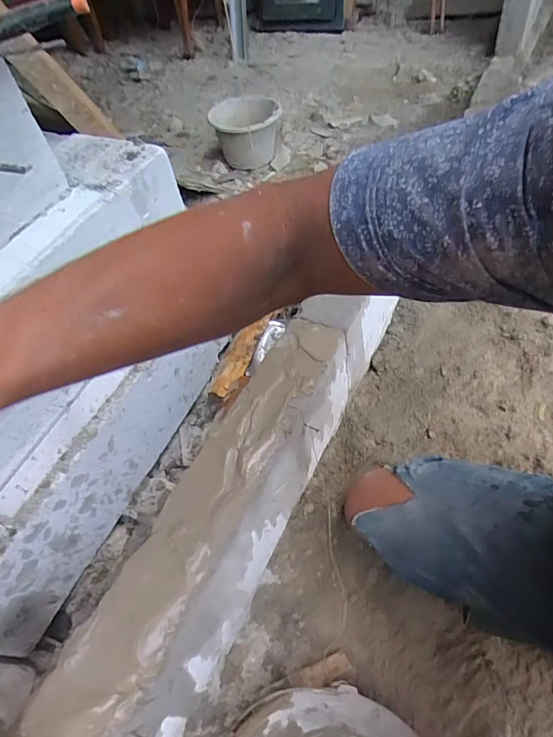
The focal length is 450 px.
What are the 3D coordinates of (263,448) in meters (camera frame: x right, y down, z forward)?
(-0.018, 0.105, 0.591)

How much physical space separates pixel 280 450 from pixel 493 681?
1.492 feet

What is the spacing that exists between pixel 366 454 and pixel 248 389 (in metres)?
0.278

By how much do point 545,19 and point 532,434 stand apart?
1999mm

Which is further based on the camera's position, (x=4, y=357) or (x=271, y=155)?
(x=271, y=155)

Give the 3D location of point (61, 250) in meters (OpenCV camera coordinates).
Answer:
(-0.309, -0.169, 0.642)

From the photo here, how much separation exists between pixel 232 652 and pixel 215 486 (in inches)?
10.59

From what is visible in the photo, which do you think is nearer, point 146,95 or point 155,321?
point 155,321

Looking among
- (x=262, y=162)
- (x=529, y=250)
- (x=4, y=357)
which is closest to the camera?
(x=529, y=250)

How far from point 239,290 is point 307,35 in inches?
106.79

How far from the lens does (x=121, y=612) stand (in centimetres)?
49.6

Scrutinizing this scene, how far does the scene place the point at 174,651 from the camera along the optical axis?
490 millimetres

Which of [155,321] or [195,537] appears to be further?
[195,537]

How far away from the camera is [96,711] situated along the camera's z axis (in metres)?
0.443

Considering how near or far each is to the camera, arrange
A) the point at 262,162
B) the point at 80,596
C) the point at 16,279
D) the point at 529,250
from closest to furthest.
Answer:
the point at 529,250 → the point at 16,279 → the point at 80,596 → the point at 262,162

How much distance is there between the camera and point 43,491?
0.633 m

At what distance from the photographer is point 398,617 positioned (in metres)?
0.689

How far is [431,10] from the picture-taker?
2.181m

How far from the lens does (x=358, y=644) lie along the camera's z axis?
0.670 m

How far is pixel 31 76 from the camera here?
770mm

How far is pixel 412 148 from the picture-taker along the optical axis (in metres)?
0.225

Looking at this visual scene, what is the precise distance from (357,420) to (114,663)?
1.798 feet

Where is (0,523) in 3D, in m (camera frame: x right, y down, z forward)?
(-0.372, 0.209, 0.608)
